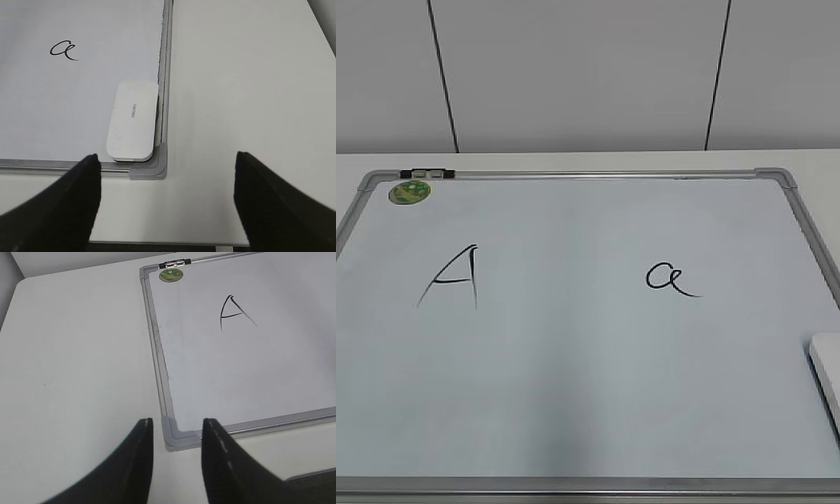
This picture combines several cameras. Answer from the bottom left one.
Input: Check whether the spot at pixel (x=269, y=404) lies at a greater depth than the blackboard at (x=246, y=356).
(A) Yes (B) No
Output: B
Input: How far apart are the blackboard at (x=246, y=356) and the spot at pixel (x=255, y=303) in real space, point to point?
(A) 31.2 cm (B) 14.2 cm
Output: B
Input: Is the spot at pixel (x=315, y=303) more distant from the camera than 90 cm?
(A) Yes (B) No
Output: B
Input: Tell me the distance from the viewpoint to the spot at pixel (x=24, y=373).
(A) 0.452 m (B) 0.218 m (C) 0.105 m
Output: A
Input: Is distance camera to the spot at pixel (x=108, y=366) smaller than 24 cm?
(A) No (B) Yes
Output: A
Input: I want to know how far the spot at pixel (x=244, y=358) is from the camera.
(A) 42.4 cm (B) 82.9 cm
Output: A
